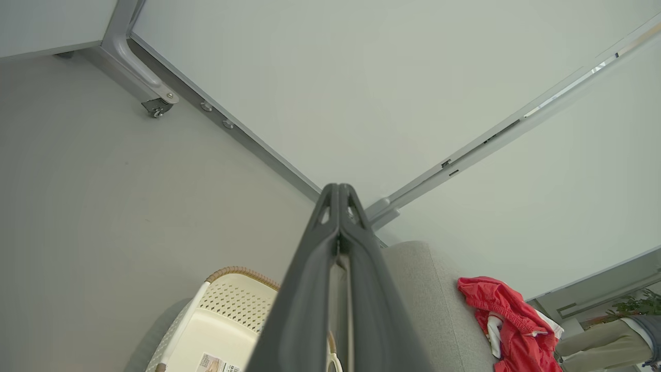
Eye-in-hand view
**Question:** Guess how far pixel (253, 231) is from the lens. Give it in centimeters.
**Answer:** about 71.2 cm

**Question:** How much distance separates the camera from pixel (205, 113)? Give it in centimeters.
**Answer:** about 84.3 cm

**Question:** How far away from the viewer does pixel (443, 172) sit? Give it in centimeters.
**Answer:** about 88.5 cm

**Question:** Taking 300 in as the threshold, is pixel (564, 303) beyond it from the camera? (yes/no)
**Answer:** no

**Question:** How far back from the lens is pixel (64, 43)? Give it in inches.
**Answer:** about 19.3 in

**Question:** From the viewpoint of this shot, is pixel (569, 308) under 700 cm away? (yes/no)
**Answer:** yes

